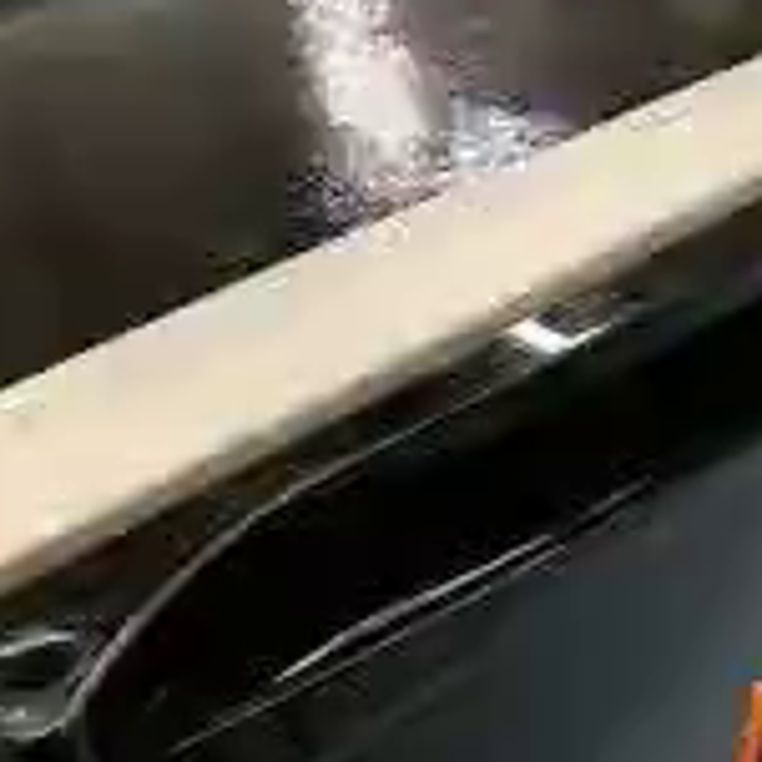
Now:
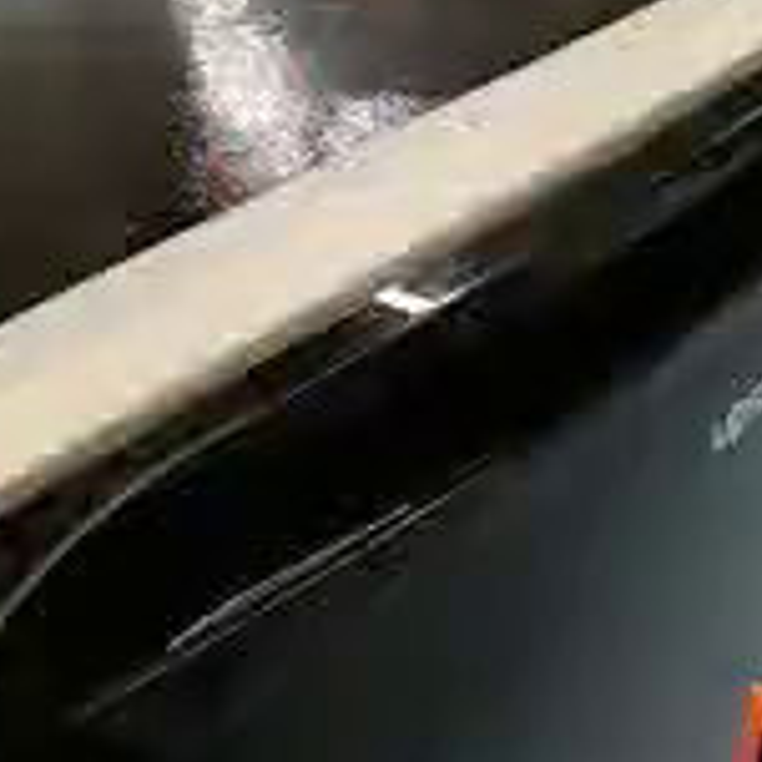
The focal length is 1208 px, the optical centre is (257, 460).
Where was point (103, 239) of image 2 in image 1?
[233, 250]
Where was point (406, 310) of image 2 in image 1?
[541, 344]
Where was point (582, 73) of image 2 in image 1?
[736, 102]
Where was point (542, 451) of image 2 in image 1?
[683, 493]
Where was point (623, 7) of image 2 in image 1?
out of view
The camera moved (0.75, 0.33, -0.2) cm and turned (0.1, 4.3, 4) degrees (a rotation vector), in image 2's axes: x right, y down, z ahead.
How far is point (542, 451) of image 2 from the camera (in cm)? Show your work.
In image 1: (683, 493)
Lens distortion: small
With the camera's turn undone = (683, 493) rotated by (-0.1, -4.3, -4) degrees = (585, 468)
Shift in x = 585 − 542 = 43 px
Pixels from centre = 585 − 257 = 328 px
Depth = (focal length × move right − pixels from centre × move ahead) / shift = (1208 × 0.75 − 328 × (-0.2)) / 43 = (906 − (-65.6)) / 43 = 971.6 / 43 = 22.6 cm
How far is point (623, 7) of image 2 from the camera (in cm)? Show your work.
In image 1: out of view, so can't triangulate
Depth by eye ≈ 36.3 cm
